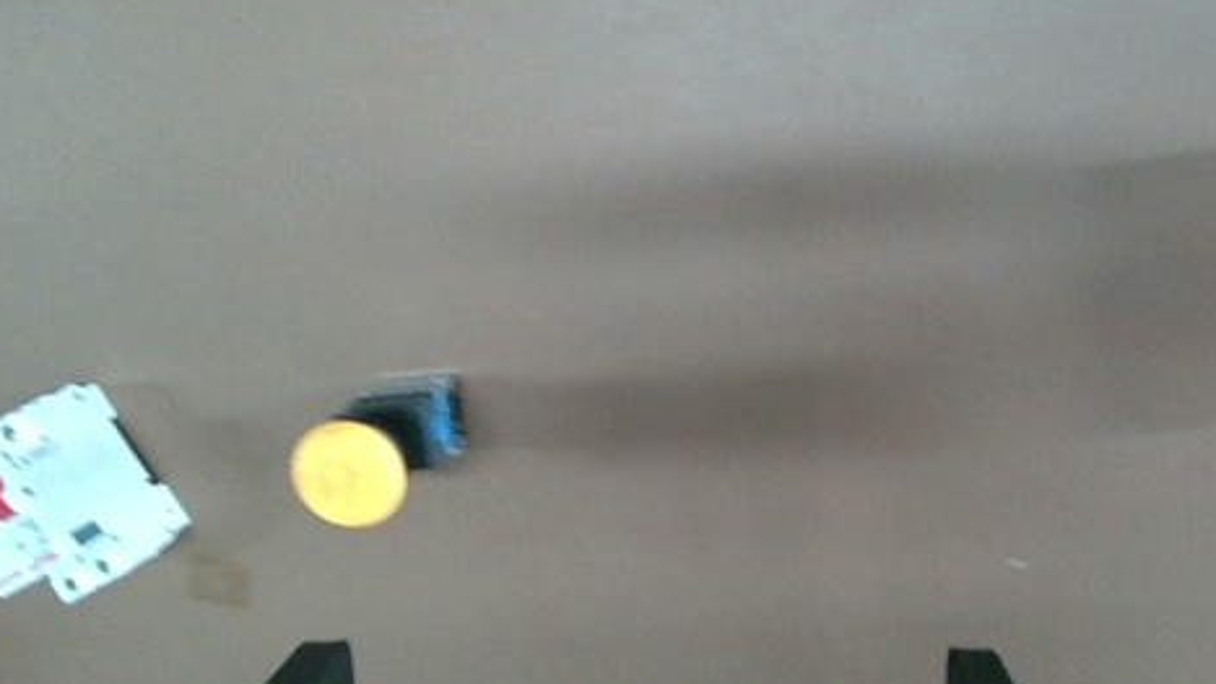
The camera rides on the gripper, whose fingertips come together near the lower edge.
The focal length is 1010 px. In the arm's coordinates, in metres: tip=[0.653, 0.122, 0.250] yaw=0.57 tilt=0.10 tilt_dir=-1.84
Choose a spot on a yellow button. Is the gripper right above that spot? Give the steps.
Yellow button: at (354, 474)
Where the gripper would land: (738, 344)
Error right in the picture ≈ -0.130 m
Error up in the picture ≈ -0.030 m
Picture right, in the arm's axes = (cos(yaw), sin(yaw)) = (cos(0.57), sin(0.57)) = (0.842, 0.540)
Picture up, in the arm's axes = (-sin(yaw), cos(yaw)) = (-0.540, 0.842)
Move = error right × picture right + error up × picture up = -0.130 × (0.842, 0.540) + (-0.030) × (-0.540, 0.842) = (-0.093, -0.095) m
Target = tip + move = (0.653, 0.122) + (-0.093, -0.095) = (0.560, 0.027) m
Length of the move = √((-0.093)² + (-0.095)²) = 0.133 m
Lined up (within 0.02 m)? 0.133 ≥ 0.02, so no
